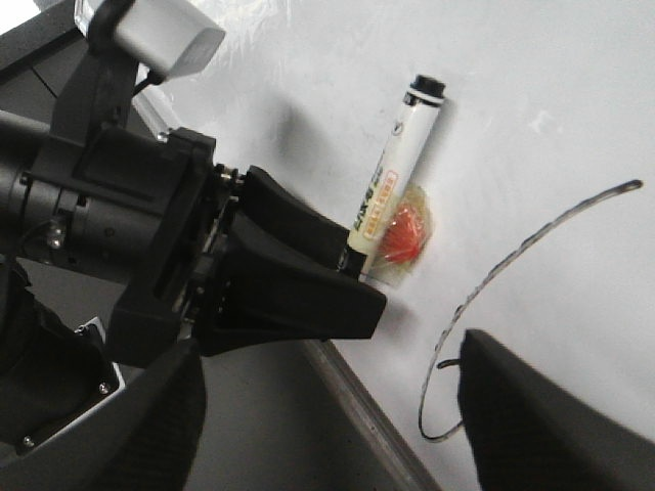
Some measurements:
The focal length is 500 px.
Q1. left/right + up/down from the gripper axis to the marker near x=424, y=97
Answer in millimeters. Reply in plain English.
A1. Aligning the claw with the marker near x=424, y=97 in the gripper frame takes 39 millimeters right and 51 millimeters up.

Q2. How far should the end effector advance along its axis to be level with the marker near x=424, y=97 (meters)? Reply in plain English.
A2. The forward offset of the marker near x=424, y=97 from the gripper's fingertips along the tool axis is 0.113 meters.

